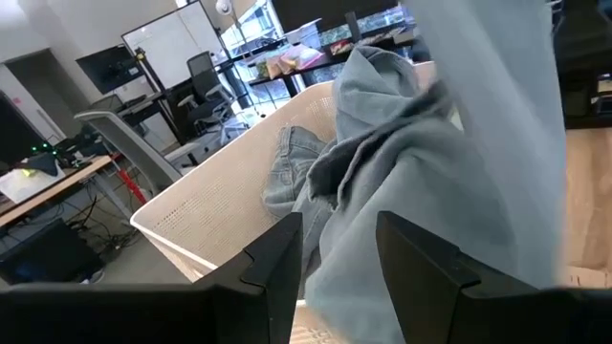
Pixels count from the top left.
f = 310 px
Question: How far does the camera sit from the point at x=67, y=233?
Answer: 2.07 m

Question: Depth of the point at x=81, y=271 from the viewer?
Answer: 2.10 m

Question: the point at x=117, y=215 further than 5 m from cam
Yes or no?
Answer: no

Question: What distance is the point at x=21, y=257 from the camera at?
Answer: 1.92 m

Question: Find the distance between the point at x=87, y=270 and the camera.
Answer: 2.12 m

